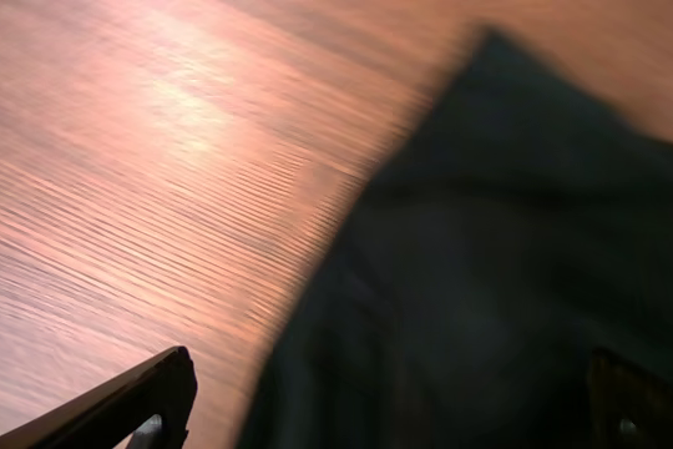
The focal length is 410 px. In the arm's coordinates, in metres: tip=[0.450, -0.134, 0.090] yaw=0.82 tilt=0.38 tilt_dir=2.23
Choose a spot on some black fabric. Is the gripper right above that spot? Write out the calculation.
Black fabric: at (551, 236)
Going straight down, the gripper lands at: (378, 278)
Error right in the picture ~ 0.084 m
Error up in the picture ~ 0.021 m
Picture right, in the arm's axes = (cos(yaw), sin(yaw)) = (cos(0.82), sin(0.82)) = (0.682, 0.731)
Picture up, in the arm's axes = (-sin(yaw), cos(yaw)) = (-0.731, 0.682)
Move = error right * picture right + error up * picture up = 0.084 * (0.682, 0.731) + 0.021 * (-0.731, 0.682) = (0.042, 0.076) m
Target = tip + move = (0.450, -0.134) + (0.042, 0.076) = (0.492, -0.058) m
Length of the move = sqrt(0.042**2 + 0.076**2) = 0.087 m
Lined up (within 0.02 m)? 0.087 >= 0.02, so no
